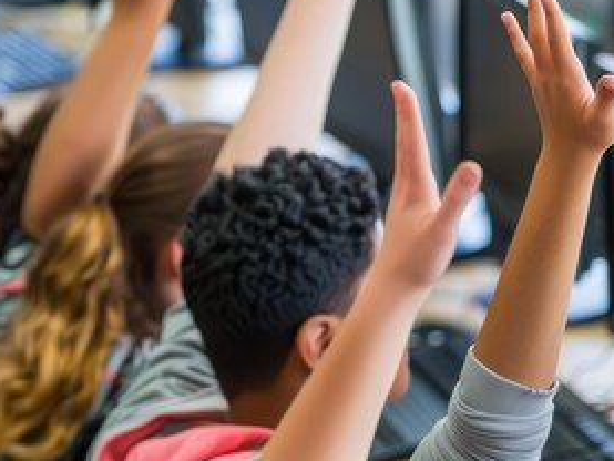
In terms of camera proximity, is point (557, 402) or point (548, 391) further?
point (557, 402)

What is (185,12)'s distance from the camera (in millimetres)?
6111

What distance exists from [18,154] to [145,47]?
1.23 ft

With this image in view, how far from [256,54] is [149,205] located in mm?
2160

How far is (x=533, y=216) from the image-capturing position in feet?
8.29

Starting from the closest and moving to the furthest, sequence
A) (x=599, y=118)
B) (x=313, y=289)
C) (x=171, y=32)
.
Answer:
(x=599, y=118) → (x=313, y=289) → (x=171, y=32)

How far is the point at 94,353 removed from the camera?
367cm

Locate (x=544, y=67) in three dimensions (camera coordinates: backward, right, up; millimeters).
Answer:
(-2494, 181, 124)

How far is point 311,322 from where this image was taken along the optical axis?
314cm

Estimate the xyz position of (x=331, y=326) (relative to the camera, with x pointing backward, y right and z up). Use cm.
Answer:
(-316, 2, -9)

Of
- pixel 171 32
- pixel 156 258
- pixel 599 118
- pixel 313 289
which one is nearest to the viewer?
pixel 599 118

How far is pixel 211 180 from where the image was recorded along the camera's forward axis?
3225mm

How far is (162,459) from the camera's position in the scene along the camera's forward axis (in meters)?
3.15

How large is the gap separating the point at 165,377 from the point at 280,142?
39 cm

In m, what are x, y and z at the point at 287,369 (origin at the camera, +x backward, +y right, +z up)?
(-3.18, -0.02, -0.14)

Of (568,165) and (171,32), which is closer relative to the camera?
(568,165)

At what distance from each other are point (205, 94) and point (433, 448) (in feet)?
10.8

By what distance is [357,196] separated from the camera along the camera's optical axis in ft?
10.4

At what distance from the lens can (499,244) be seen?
4777 millimetres

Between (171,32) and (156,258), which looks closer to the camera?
(156,258)

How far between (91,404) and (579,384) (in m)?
0.91

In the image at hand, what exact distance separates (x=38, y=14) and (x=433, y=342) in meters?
2.29

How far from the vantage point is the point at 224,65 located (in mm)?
6158
